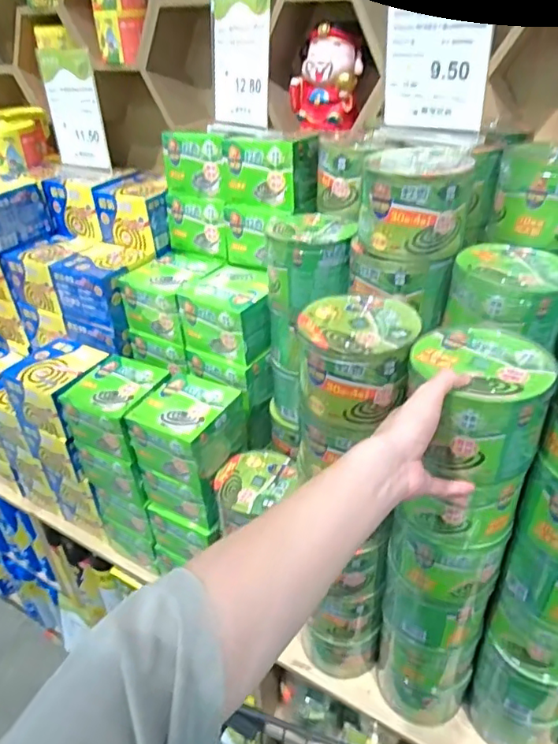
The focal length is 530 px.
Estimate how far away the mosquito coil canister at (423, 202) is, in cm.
68.4
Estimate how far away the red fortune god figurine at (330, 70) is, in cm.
104.1
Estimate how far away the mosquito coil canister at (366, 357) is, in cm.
61.5
